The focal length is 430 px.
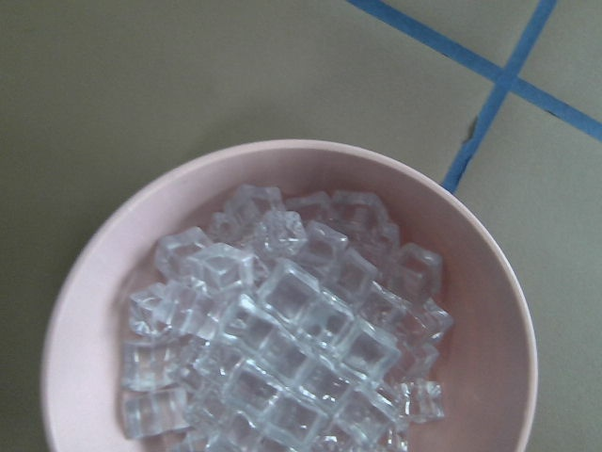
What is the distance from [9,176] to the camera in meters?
0.261

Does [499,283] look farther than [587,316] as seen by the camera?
No

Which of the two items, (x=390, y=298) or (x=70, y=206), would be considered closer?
(x=390, y=298)

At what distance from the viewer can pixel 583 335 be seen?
0.924ft

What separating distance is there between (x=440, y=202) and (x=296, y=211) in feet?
0.249

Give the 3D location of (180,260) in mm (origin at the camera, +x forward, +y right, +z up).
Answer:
(216, -60, -18)

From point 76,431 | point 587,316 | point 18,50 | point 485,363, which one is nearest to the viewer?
point 76,431

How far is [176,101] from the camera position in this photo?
26.3 centimetres

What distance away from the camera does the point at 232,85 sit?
264mm

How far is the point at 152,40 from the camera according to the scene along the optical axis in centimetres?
26.1

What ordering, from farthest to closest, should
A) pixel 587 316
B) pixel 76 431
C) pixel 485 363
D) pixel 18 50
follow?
pixel 587 316 > pixel 18 50 > pixel 485 363 > pixel 76 431

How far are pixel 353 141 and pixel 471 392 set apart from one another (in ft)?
0.506

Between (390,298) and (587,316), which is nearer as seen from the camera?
(390,298)

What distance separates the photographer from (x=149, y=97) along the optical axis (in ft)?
0.860

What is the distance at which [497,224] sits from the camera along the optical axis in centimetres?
27.5

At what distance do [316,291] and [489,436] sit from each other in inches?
4.13

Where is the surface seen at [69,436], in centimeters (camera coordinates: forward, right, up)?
(18.2, -9.8, -8.9)

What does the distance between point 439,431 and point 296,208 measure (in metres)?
0.140

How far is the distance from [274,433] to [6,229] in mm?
199

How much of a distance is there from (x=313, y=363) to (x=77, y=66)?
0.220 metres

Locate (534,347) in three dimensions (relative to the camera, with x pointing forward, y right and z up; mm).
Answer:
(183, 98, -52)

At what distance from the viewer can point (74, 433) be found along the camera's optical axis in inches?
7.30

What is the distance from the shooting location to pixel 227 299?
0.701ft
